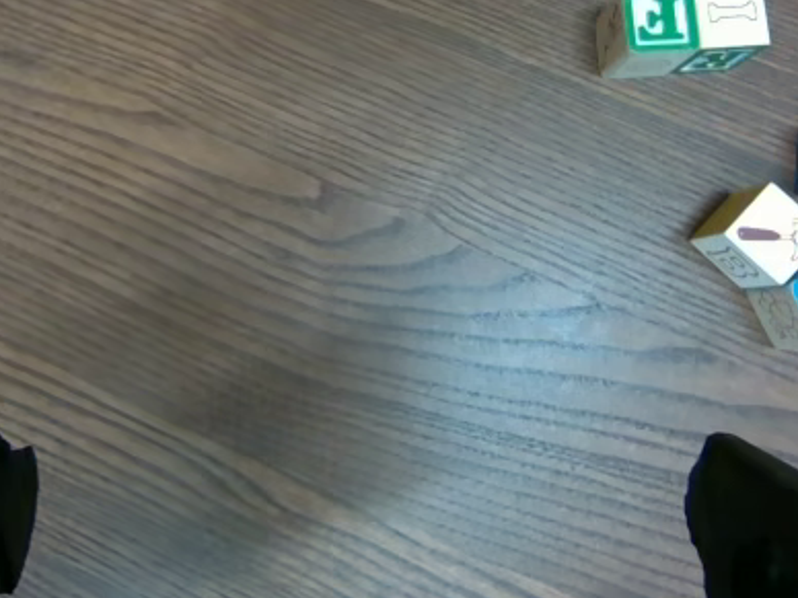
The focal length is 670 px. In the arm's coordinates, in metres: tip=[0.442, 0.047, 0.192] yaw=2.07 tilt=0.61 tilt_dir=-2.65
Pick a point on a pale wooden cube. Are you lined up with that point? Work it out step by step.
Pale wooden cube: at (759, 235)
Spot straight below the gripper: (329, 385)
Offset right in the picture ≈ 0.172 m
Offset up in the picture ≈ 0.062 m
Picture right, in the arm's axes = (cos(yaw), sin(yaw)) = (cos(2.07), sin(2.07)) = (-0.479, 0.878)
Picture up, in the arm's axes = (-sin(yaw), cos(yaw)) = (-0.878, -0.479)
Move = offset right × picture right + offset up × picture up = 0.172 × (-0.479, 0.878) + 0.062 × (-0.878, -0.479) = (-0.137, 0.121) m
Target = tip + move = (0.442, 0.047) + (-0.137, 0.121) = (0.305, 0.168) m
Distance to move = √((-0.137)² + 0.121²) = 0.183 m
Lined up (within 0.02 m)? 0.183 ≥ 0.02, so no
